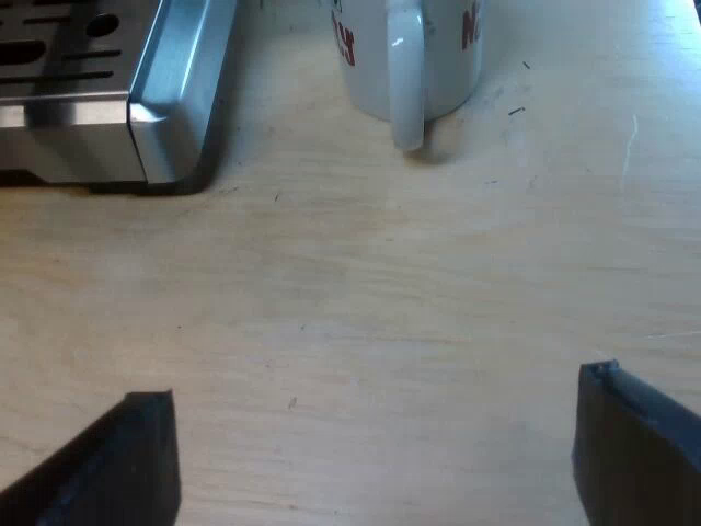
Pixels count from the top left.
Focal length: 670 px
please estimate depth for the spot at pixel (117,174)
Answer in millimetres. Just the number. 352
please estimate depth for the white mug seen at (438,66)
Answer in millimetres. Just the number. 343
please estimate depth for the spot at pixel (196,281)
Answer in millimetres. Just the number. 337
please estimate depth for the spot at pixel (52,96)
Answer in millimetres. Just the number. 334
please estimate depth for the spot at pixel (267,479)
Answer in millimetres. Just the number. 280
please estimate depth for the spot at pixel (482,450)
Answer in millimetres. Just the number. 276
